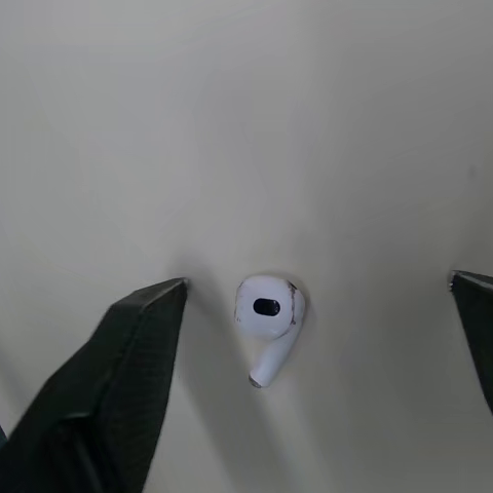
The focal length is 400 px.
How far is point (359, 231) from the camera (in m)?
0.094
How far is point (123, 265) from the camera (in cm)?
10.5
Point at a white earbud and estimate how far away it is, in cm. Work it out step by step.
Pixel: (269, 313)
Edges: (242, 331), (299, 331)
Size in pixels = 299 - 242 = 57 px
Physical size ~ 1.4 cm
Depth = focal length * physical size / size in pixels = 400 * 1.4 / 57 = 9.8 cm
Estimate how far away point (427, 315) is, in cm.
9.8
